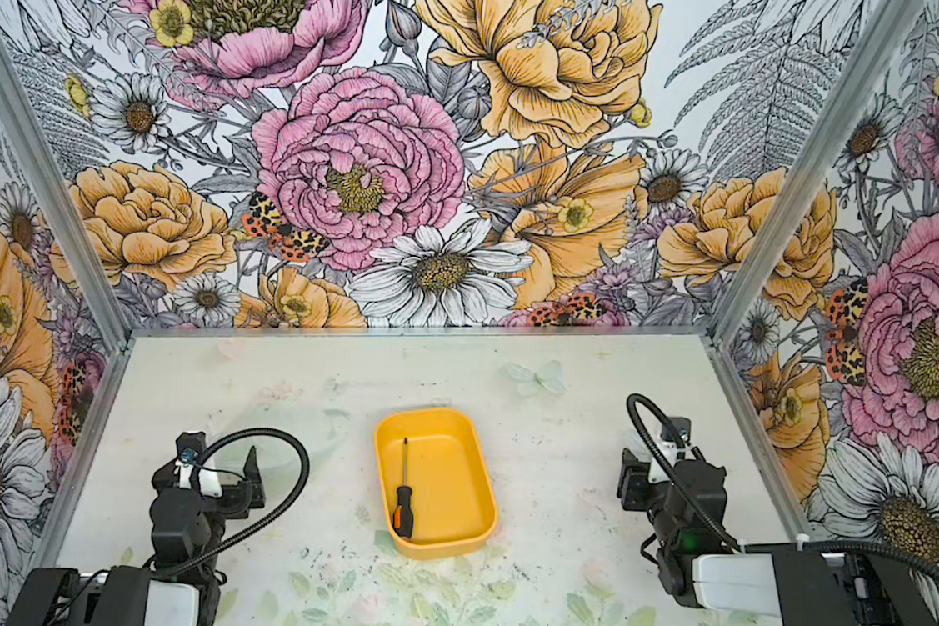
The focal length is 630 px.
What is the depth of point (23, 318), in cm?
96.4
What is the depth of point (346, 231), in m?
1.10
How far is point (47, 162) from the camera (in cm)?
98.1
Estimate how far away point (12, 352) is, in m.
0.94
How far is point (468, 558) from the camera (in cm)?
93.7
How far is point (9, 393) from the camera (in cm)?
92.7
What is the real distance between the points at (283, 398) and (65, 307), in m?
0.40
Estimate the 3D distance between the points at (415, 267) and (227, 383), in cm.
40.3
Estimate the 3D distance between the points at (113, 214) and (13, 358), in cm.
29.5
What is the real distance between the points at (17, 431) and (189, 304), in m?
0.40
